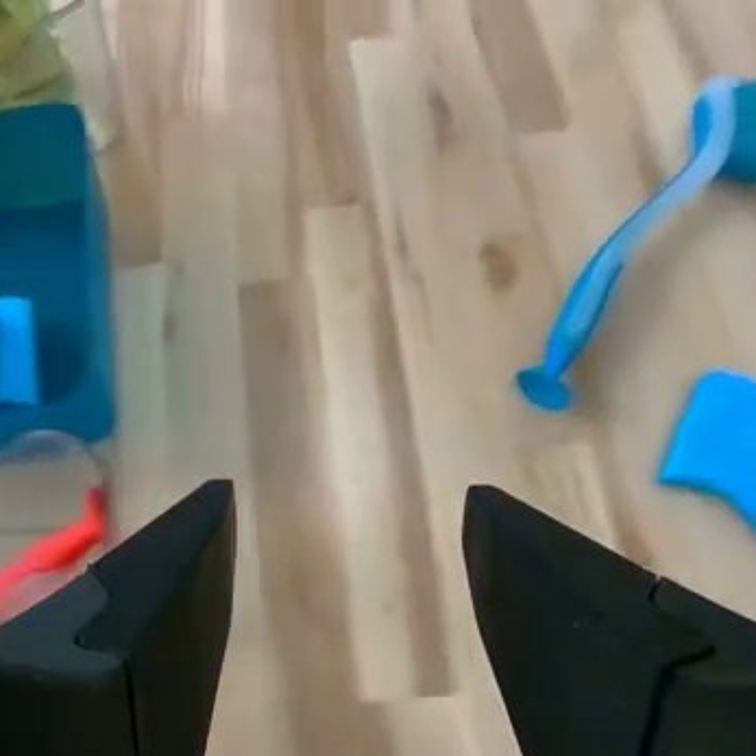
| left-right and up-down from the tool axis to the teal dish brush | right by 25.0 cm / up by 7.5 cm |
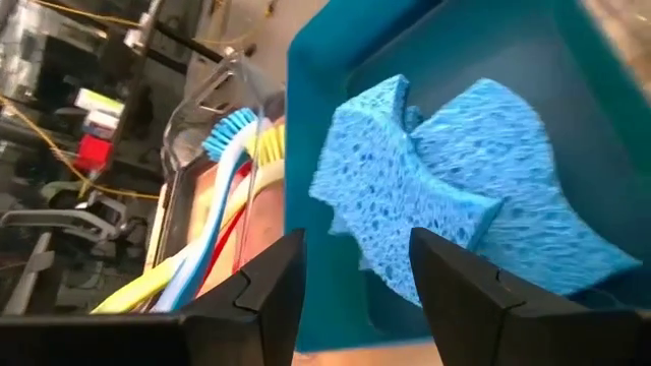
| left-right and up-down from the tool axis to the sponge at pixel [480, 142] | right by 6.3 cm / up by 1.7 cm |
